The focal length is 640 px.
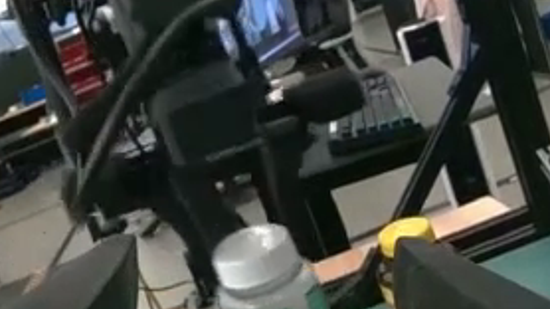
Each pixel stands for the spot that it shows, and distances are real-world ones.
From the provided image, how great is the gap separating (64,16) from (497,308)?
1.20 metres

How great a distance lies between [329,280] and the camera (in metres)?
0.80

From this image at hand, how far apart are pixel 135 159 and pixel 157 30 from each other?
0.310 ft

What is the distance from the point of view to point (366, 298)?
0.74 metres

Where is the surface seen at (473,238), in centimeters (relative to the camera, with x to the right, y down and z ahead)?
(22.6, 9.7, 76.5)

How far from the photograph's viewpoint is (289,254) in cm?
38.4

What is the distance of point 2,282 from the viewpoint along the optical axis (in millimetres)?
4035

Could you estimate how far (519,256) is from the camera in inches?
28.68

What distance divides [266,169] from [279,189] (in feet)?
0.06

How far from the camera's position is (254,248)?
38.1cm

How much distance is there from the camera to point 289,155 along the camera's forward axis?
0.38 m

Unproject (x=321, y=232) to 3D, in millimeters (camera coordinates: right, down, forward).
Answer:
(79, 139, 1154)

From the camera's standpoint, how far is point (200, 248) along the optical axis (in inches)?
15.67

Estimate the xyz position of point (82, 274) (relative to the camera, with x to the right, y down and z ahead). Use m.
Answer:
(-0.026, 0.016, 0.085)

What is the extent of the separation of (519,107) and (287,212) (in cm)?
40.8

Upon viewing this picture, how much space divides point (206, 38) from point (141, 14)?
3.6 centimetres

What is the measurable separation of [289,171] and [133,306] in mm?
290

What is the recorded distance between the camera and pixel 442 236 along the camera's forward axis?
2.589 ft
